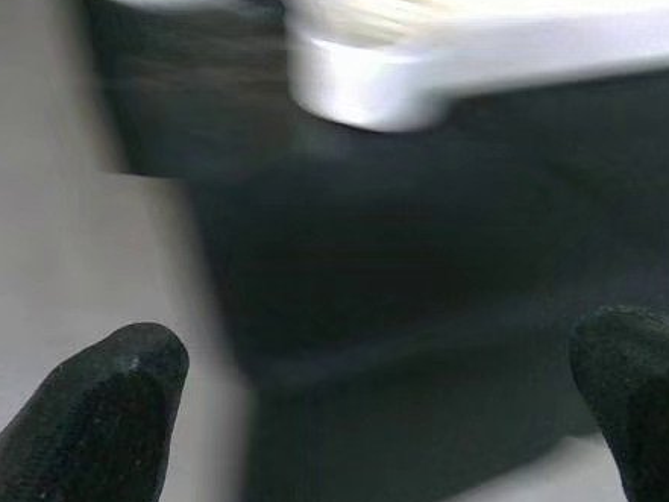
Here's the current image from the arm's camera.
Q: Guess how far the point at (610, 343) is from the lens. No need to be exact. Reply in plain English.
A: The z-distance from the camera to the point at (610, 343) is 9 centimetres.
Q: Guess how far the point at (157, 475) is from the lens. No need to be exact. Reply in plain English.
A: The z-distance from the camera to the point at (157, 475) is 9 centimetres.
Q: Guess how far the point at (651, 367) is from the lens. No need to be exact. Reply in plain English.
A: The z-distance from the camera to the point at (651, 367) is 8 centimetres.
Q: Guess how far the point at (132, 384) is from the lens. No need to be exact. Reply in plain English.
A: The z-distance from the camera to the point at (132, 384) is 8 centimetres.
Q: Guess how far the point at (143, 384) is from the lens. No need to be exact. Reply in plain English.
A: The z-distance from the camera to the point at (143, 384) is 8 centimetres.
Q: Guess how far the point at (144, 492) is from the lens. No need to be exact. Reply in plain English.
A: The z-distance from the camera to the point at (144, 492) is 8 centimetres.
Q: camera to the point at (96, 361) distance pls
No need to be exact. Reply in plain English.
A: Measured from the camera, the point at (96, 361) is 8 centimetres away.
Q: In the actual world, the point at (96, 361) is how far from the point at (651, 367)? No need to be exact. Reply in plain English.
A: The vector from the point at (96, 361) to the point at (651, 367) has a length of 7 centimetres.
